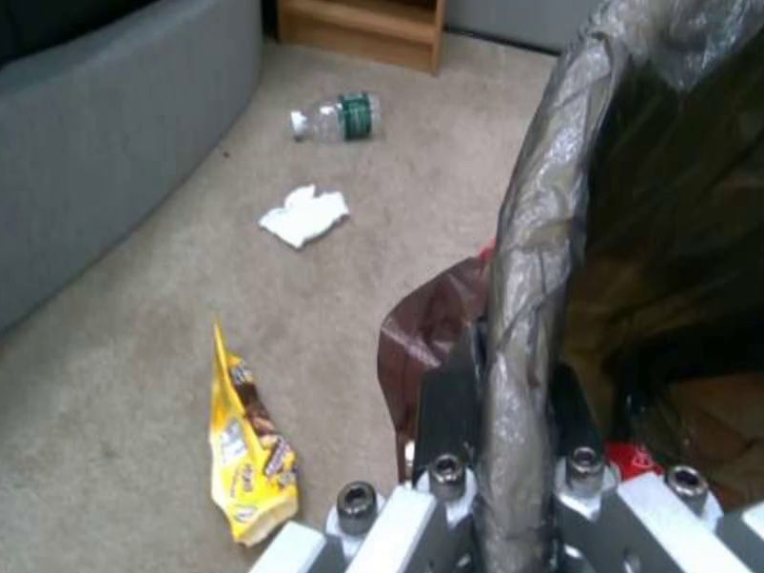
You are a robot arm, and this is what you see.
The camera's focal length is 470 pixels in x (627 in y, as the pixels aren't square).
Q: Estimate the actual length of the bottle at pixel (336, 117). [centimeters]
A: 17.0 centimeters
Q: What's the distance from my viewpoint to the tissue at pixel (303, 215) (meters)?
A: 0.725 meters
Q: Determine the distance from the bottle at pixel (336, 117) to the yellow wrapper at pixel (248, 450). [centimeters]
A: 58.8 centimeters
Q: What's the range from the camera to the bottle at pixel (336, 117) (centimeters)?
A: 89.0 centimeters
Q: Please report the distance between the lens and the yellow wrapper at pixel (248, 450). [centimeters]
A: 45.9 centimeters
